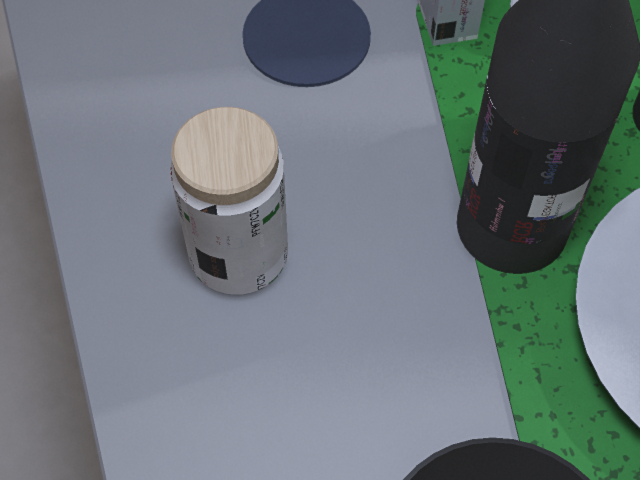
* **the coaster at (x=306, y=40) camera range (inches):** 31.4
* **the jar at (x=231, y=199) camera range (inches):** 23.3
* **depth reading for point (x=4, y=182) (inches):** 64.7
* **point (x=552, y=474) depth estimate (inches):** 24.0
* **distance between the coaster at (x=306, y=40) and the jar at (x=231, y=199) (inches):** 9.7
* **point (x=263, y=23) depth from viewpoint (inches):** 31.7
* **depth at point (x=154, y=129) (inches):** 29.9
